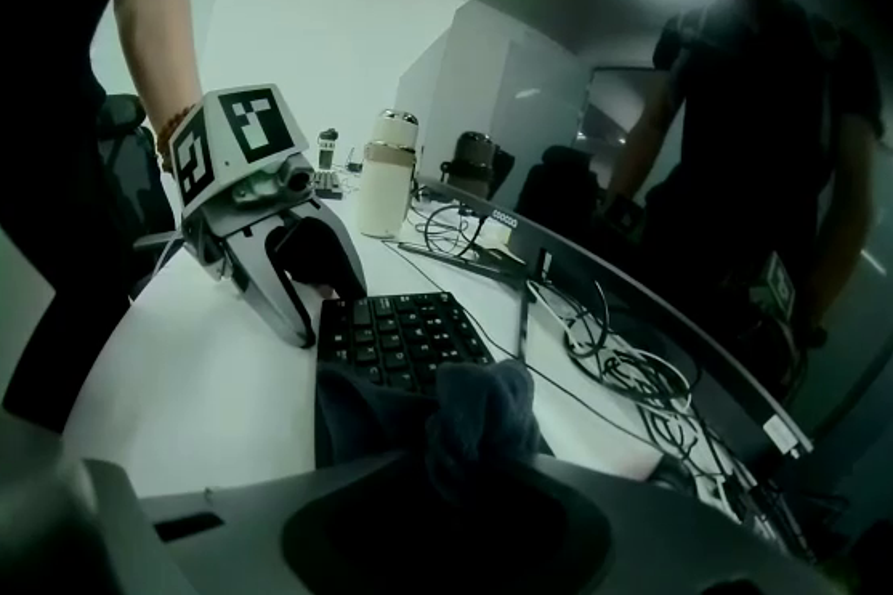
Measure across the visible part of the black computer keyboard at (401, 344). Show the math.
Actual size ≈ 12.4 cm
Opposite edges: (319, 351), (480, 339)
Size in the image = √((480 - 319)² + (351 - 339)²) = 161 px
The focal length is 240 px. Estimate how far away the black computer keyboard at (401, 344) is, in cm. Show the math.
Distance from the camera = focal length × actual size / size in the image = 240 × 12.4 / 161 = 18.5 cm
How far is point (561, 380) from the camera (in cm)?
22.5
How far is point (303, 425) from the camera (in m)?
0.127
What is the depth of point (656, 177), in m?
0.117
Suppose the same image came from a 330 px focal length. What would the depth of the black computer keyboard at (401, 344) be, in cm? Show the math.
Distance from the camera = focal length × actual size / size in the image = 330 × 12.4 / 161 = 25.4 cm
